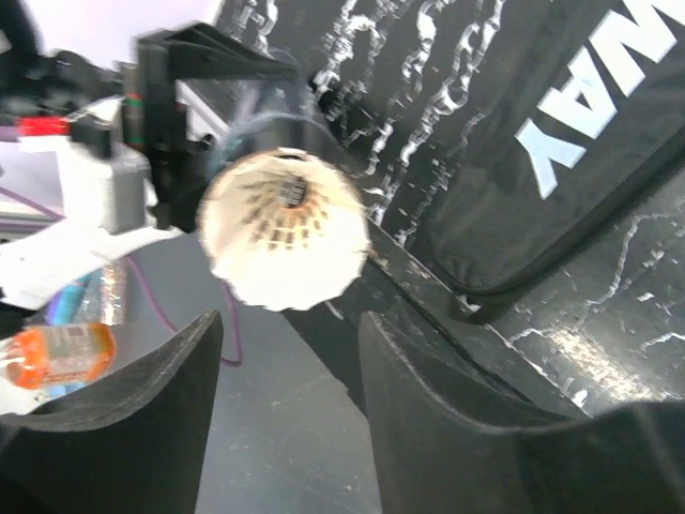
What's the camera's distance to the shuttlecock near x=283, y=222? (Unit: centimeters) roughly 20.0cm
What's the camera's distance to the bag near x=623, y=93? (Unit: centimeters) roughly 32.0cm
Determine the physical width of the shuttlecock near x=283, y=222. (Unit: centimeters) roughly 6.4cm
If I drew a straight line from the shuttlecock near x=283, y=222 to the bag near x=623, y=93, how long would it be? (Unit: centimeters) roughly 28.2cm
